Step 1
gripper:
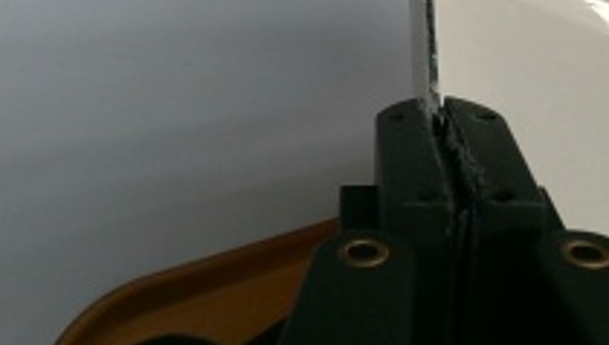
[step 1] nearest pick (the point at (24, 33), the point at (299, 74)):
the point at (24, 33)
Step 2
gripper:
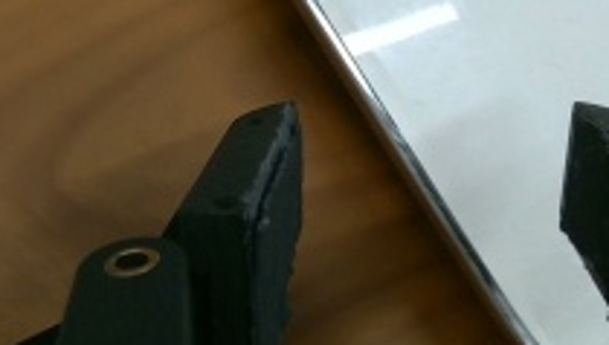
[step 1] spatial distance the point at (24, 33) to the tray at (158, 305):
92 millimeters
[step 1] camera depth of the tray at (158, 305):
172 millimeters
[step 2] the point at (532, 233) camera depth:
143 millimeters
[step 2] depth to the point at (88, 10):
139 millimeters
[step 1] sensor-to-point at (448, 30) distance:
165 millimeters
